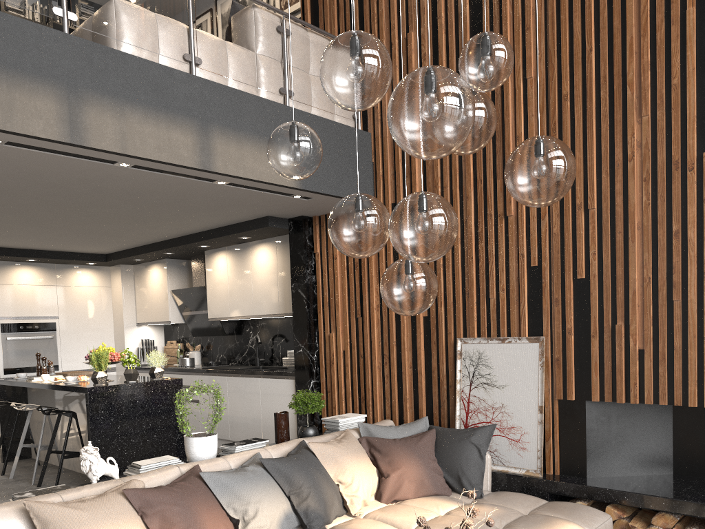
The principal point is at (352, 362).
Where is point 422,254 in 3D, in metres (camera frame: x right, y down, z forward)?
(0.23, -0.36, 2.01)

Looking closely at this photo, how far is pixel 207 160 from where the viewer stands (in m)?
4.01

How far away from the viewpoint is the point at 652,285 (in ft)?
12.5

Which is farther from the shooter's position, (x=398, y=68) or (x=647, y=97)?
(x=398, y=68)

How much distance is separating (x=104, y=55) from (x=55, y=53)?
29cm

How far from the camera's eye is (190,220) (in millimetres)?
5768

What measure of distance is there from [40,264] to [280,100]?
4688mm

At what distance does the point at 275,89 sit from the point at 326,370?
251 centimetres

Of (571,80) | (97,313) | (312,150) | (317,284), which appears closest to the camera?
(312,150)

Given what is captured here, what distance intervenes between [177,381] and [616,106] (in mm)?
4194

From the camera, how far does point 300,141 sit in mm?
1931

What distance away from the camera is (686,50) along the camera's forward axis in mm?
3605

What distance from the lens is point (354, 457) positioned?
4.01 metres

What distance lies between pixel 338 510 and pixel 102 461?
55.5 inches

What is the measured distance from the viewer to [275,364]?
7.08m

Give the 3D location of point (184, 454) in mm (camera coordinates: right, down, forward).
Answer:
(-1588, 867, 5708)

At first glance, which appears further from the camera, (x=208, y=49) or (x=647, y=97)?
(x=208, y=49)

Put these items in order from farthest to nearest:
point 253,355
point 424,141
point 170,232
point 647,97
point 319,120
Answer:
point 253,355
point 170,232
point 319,120
point 647,97
point 424,141

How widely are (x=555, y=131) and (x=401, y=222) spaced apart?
2734 mm

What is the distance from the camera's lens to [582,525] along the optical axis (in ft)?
11.6

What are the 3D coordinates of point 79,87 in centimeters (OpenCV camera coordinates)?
(-153, -154, 338)

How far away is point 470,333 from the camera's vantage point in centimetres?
469

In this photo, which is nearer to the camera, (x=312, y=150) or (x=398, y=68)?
(x=312, y=150)
